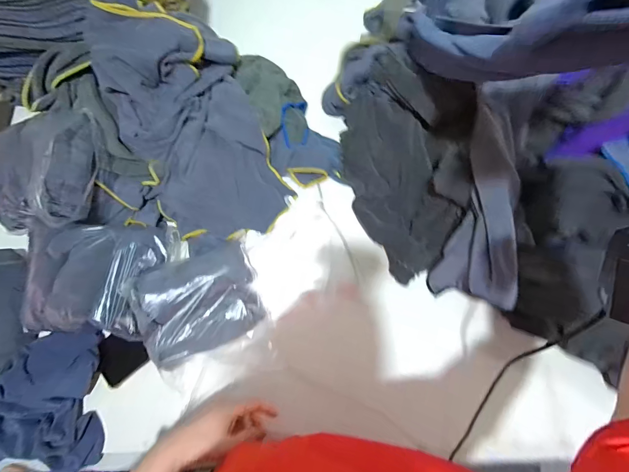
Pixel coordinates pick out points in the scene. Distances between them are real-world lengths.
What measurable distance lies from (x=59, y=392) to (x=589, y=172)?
83.7 cm

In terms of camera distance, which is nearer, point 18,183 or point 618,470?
point 618,470

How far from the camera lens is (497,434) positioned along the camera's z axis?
0.51 meters

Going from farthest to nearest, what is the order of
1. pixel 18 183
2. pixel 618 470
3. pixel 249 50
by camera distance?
pixel 249 50
pixel 18 183
pixel 618 470

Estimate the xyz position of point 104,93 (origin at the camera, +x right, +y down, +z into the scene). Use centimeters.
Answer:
(-33.0, -22.3, 50.1)

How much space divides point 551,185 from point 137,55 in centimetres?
63.2

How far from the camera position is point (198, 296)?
0.48 meters

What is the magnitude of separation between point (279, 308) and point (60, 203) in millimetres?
373

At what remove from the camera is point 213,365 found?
1.673 feet

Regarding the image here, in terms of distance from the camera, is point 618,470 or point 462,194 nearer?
point 618,470

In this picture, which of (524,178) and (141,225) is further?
(141,225)

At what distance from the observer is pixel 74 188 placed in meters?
0.49

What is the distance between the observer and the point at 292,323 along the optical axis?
0.52 m

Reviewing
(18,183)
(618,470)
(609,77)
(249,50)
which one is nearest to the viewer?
(618,470)

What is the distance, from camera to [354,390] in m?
0.51

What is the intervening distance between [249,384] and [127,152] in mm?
433

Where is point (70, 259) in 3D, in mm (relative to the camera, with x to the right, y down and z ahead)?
(-384, 38, 503)

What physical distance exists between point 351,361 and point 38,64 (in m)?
0.69

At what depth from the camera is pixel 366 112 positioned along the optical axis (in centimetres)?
56.4

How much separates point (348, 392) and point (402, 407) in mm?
90

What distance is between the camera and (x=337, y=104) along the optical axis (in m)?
0.60

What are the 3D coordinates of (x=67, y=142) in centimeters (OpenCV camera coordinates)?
(-37.3, -14.1, 48.3)

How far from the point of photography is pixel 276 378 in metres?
0.49
